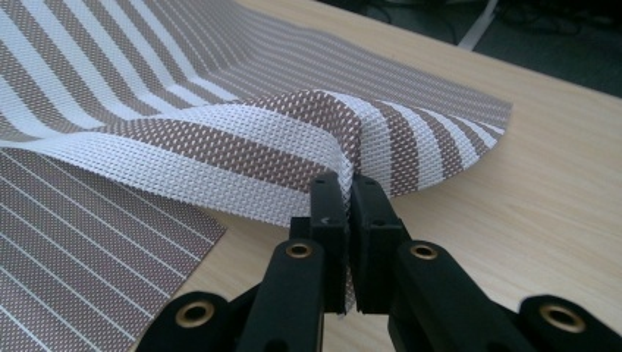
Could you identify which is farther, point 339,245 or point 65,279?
point 65,279

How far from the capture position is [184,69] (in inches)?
11.74

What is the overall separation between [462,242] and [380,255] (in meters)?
0.159

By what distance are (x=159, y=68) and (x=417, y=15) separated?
5.725ft

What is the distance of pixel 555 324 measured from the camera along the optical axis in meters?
0.054

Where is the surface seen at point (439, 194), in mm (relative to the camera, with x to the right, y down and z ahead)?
(93, 13, 230)

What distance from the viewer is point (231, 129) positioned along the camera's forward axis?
0.145m

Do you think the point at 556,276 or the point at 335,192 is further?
the point at 556,276

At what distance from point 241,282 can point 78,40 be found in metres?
0.240

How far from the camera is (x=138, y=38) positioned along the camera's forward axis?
0.285 meters

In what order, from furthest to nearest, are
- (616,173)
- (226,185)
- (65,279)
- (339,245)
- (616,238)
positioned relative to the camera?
(616,173), (616,238), (65,279), (226,185), (339,245)

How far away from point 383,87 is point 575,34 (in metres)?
1.952

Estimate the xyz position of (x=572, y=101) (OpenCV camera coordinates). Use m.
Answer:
(0.241, -0.068, 0.291)

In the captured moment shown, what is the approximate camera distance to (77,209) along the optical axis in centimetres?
21.5

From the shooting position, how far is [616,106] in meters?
0.288

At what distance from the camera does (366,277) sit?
0.076 meters

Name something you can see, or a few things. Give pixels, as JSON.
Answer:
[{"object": "mat", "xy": [351, 157]}]

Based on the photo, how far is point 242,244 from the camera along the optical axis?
0.671 feet
